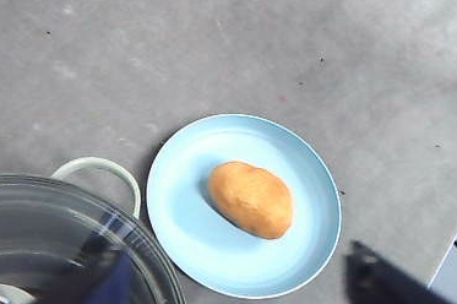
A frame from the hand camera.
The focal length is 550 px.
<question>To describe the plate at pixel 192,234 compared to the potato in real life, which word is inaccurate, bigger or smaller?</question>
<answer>Smaller</answer>
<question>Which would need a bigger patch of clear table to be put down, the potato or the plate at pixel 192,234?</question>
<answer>The plate</answer>
